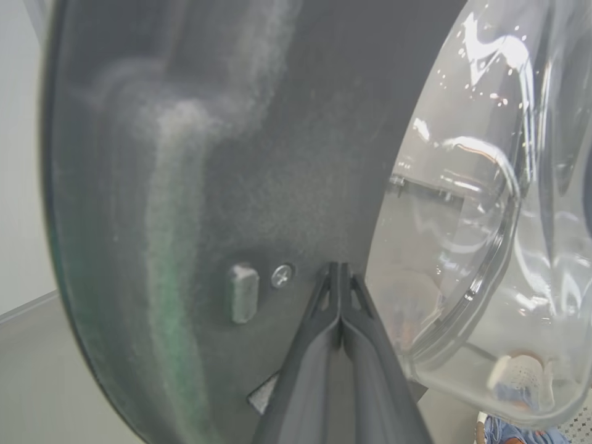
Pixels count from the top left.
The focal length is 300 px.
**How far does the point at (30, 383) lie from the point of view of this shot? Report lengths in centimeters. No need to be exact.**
Roughly 57 centimeters.

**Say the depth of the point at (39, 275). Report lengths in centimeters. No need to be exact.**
Roughly 67 centimeters.

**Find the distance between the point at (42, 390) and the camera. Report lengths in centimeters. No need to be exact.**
56 centimeters or so.

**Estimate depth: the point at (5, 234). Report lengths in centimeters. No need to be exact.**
It's about 64 centimeters away.

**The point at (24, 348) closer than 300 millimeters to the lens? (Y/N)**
N

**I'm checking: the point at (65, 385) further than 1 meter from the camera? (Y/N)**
N

